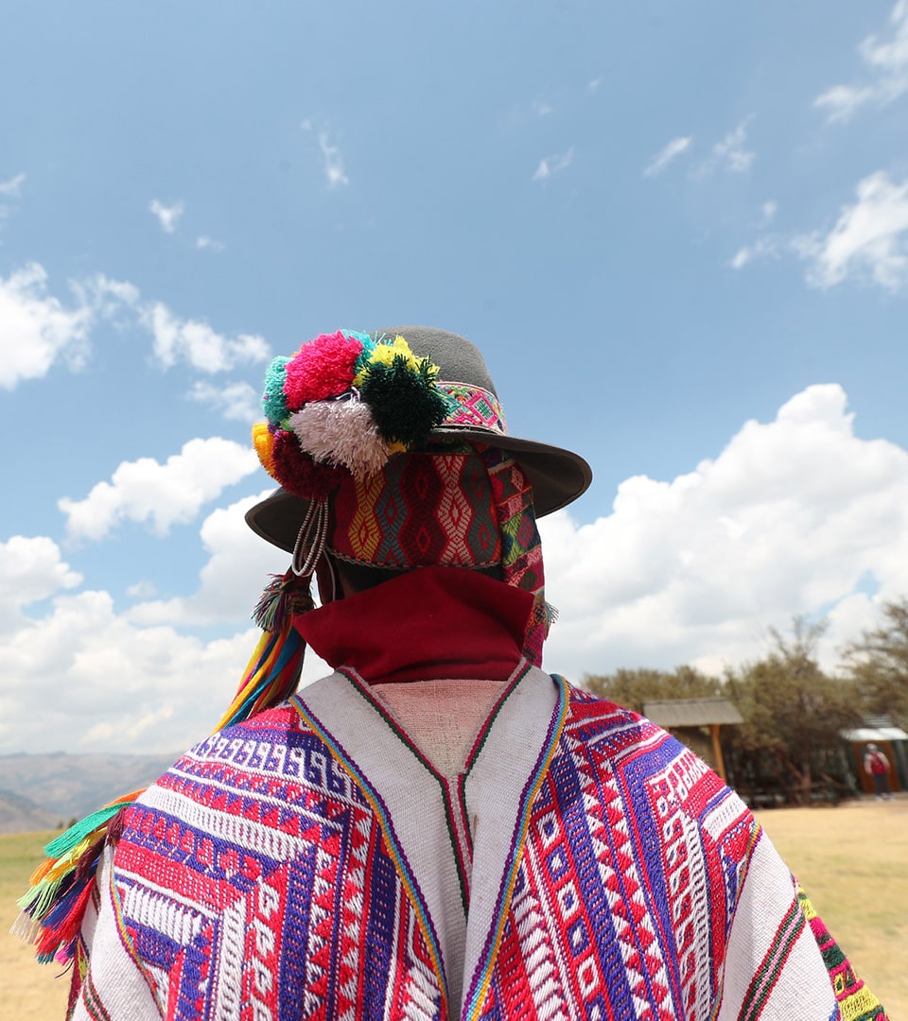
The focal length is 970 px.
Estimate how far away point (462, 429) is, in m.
0.826
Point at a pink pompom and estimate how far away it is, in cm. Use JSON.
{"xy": [341, 436], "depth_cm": 76.5}
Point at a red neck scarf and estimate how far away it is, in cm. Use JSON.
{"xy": [424, 628], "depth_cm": 73.9}
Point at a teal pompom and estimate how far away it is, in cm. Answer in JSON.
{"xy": [275, 392], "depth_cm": 81.6}
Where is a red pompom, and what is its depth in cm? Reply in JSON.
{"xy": [321, 369], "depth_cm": 78.8}
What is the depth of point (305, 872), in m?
0.647
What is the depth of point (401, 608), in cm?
75.0
